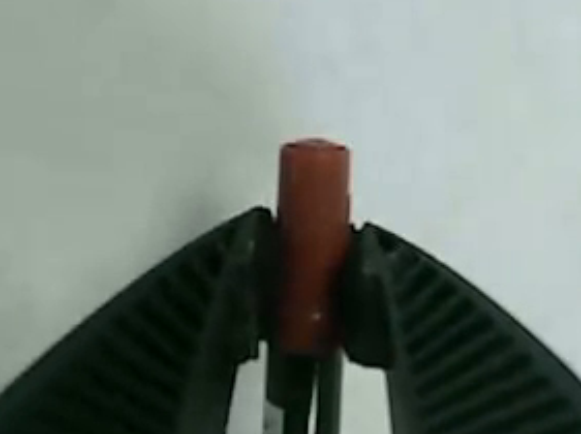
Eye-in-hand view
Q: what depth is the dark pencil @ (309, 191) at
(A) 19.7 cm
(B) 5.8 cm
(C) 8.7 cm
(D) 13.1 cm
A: (D)
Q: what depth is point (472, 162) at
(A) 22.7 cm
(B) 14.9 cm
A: (B)
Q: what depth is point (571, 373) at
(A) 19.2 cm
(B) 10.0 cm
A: (B)
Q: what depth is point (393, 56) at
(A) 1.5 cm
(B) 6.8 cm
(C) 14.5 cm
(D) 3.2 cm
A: (C)
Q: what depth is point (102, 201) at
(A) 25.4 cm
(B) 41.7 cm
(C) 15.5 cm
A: (C)
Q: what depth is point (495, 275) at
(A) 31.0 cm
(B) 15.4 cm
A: (B)
